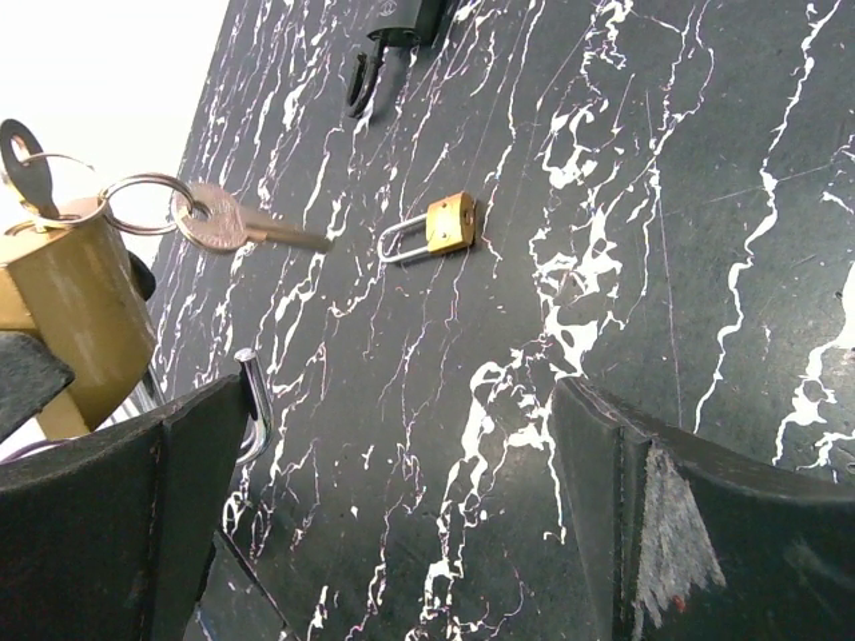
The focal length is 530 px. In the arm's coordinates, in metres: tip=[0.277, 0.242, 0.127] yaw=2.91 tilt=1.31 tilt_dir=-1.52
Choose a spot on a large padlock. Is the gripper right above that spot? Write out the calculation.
Large padlock: at (70, 294)
Where the gripper would land: (588, 419)
Gap right in the picture: about -0.009 m
Gap up in the picture: about 0.008 m
Picture right, in the arm's axes = (cos(yaw), sin(yaw)) = (cos(2.91), sin(2.91)) = (-0.973, 0.230)
Picture up, in the arm's axes = (-sin(yaw), cos(yaw)) = (-0.230, -0.973)
Move = gap right * picture right + gap up * picture up = -0.009 * (-0.973, 0.230) + 0.008 * (-0.230, -0.973) = (0.007, -0.010) m
New position = tip + move = (0.277, 0.242) + (0.007, -0.010) = (0.284, 0.232) m
Distance to move = sqrt(0.007^2 + (-0.010)^2) = 0.012 m
Lined up (within 0.02 m)? 0.012 < 0.02, so yes
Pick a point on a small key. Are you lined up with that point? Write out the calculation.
Small key: at (230, 226)
Where the gripper would land: (588, 419)
Gap right in the picture: about 0.000 m
Gap up in the picture: about 0.030 m
Picture right, in the arm's axes = (cos(yaw), sin(yaw)) = (cos(2.91), sin(2.91)) = (-0.973, 0.230)
Picture up, in the arm's axes = (-sin(yaw), cos(yaw)) = (-0.230, -0.973)
Move = gap right * picture right + gap up * picture up = 0.000 * (-0.973, 0.230) + 0.030 * (-0.230, -0.973) = (-0.007, -0.029) m
New position = tip + move = (0.277, 0.242) + (-0.007, -0.029) = (0.270, 0.213) m
Distance to move = sqrt((-0.007)^2 + (-0.029)^2) = 0.030 m
Lined up (within 0.02 m)? 0.030 >= 0.02, so no
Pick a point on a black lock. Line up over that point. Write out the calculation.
Black lock: at (402, 23)
Where the gripper would land: (588, 419)
Gap right in the picture: about -0.084 m
Gap up in the picture: about 0.259 m
Picture right, in the arm's axes = (cos(yaw), sin(yaw)) = (cos(2.91), sin(2.91)) = (-0.973, 0.230)
Picture up, in the arm's axes = (-sin(yaw), cos(yaw)) = (-0.230, -0.973)
Move = gap right * picture right + gap up * picture up = -0.084 * (-0.973, 0.230) + 0.259 * (-0.230, -0.973) = (0.022, -0.271) m
New position = tip + move = (0.277, 0.242) + (0.022, -0.271) = (0.299, -0.029) m
Distance to move = sqrt(0.022^2 + (-0.271)^2) = 0.272 m
Lined up to begin with (within 0.02 m)? 0.272 >= 0.02, so no
